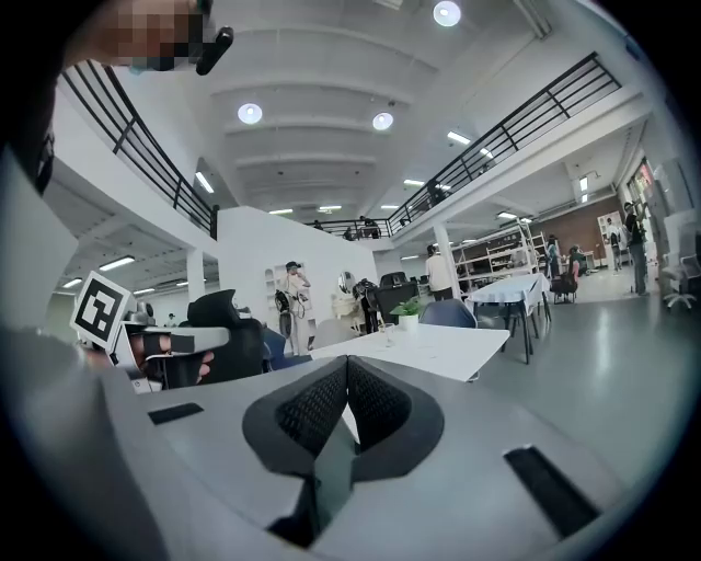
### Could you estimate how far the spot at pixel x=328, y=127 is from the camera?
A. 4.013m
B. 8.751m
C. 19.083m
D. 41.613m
A

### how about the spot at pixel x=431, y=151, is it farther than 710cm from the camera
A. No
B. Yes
A

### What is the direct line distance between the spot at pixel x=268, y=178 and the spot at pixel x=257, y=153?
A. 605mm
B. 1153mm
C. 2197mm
B

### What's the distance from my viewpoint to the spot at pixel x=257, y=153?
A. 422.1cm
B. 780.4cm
A

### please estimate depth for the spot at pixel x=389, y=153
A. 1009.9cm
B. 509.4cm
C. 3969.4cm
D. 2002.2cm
B

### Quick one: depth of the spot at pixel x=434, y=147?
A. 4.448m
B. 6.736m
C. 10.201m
A

